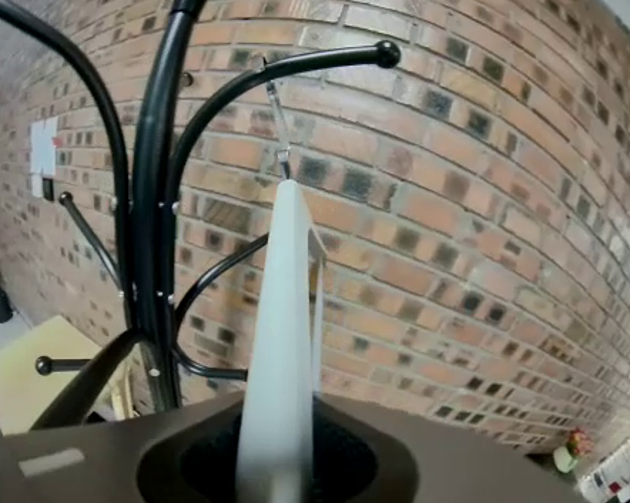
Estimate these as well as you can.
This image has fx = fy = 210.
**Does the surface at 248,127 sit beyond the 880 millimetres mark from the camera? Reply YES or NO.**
NO

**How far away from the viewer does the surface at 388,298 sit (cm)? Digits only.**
40.7

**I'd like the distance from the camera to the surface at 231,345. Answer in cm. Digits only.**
49.3

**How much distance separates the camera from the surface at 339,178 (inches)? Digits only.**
14.3

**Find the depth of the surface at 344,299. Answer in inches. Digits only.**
16.5

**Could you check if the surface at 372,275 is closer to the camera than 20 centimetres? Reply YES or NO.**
NO

